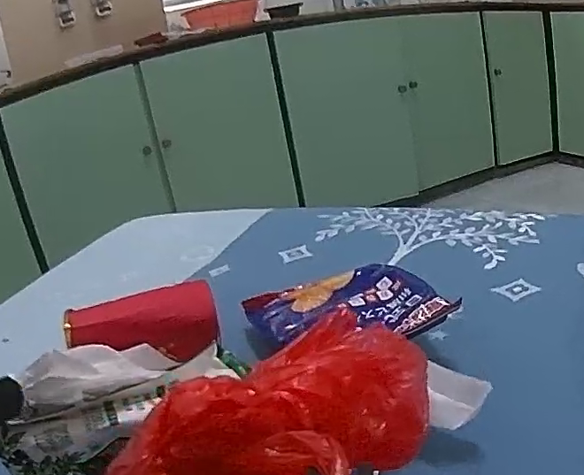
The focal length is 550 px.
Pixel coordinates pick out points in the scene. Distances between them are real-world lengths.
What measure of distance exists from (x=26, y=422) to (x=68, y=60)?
171.3cm

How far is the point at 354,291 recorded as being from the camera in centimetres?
31.6

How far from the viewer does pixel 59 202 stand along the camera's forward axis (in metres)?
1.545

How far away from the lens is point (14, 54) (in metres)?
1.571

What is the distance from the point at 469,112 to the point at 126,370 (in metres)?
2.149

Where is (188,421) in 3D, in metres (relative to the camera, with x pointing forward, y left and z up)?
(0.124, 0.026, -0.044)

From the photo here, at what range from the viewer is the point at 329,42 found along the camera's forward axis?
180.3 centimetres

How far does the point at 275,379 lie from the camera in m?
0.140

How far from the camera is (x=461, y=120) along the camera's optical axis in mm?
2135

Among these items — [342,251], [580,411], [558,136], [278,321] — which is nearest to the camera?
[580,411]

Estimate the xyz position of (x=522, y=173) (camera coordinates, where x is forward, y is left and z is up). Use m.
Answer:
(2.326, -1.037, 0.323)

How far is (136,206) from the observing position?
166.0 centimetres

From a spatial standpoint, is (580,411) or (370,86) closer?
(580,411)

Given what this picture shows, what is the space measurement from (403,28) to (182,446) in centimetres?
202.7

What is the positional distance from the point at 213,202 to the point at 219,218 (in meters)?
1.195

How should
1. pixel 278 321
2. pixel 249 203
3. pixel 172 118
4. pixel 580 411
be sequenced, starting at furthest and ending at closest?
pixel 249 203, pixel 172 118, pixel 278 321, pixel 580 411

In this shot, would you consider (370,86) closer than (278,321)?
No

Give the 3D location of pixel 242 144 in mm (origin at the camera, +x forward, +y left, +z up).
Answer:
(1763, 164, 307)

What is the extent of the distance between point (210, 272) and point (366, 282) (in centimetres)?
17.6

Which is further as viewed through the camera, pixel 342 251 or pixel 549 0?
pixel 549 0

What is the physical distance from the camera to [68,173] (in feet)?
5.055

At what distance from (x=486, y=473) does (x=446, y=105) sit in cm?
206.0

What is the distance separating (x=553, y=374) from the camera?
0.241m
